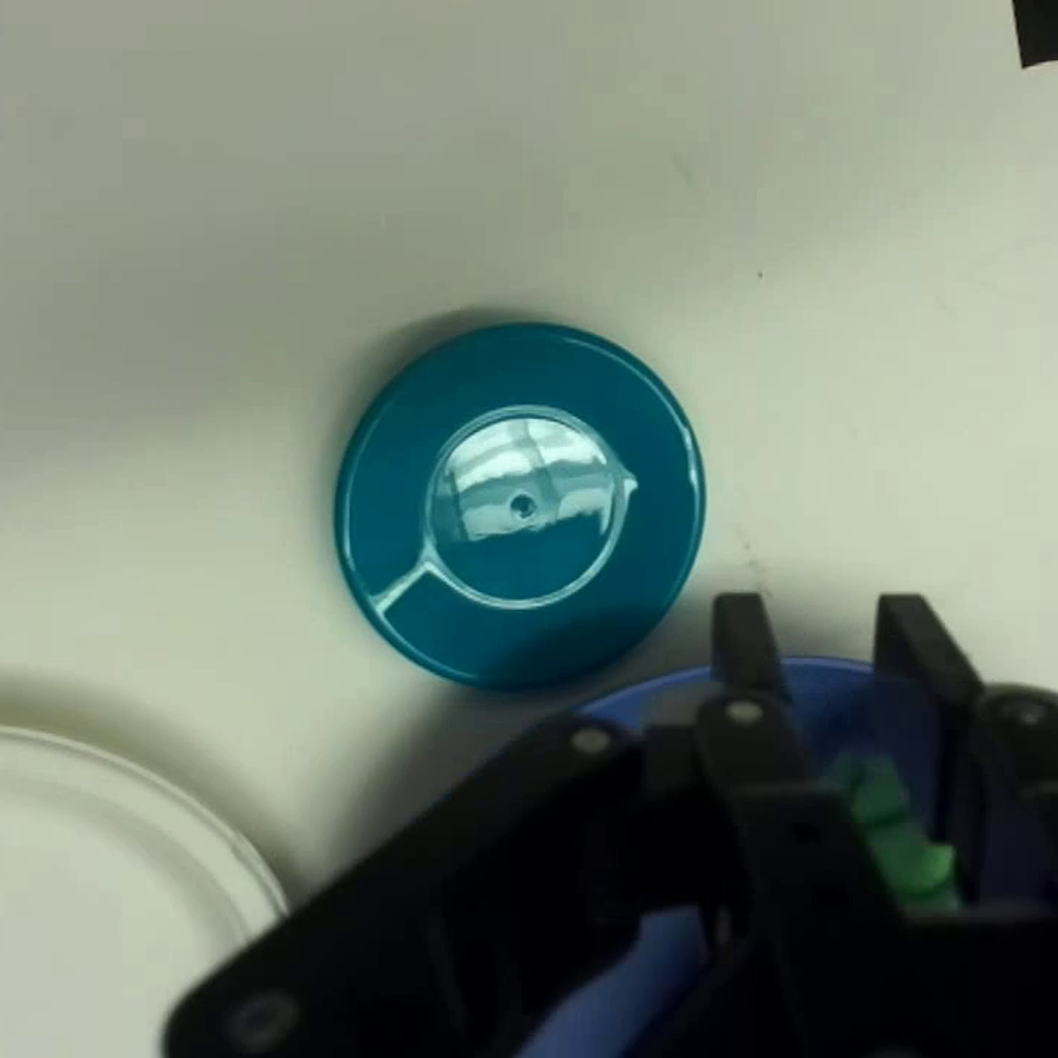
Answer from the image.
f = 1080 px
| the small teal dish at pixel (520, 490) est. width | 9.7 centimeters |
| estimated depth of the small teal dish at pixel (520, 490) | 28.5 centimeters |
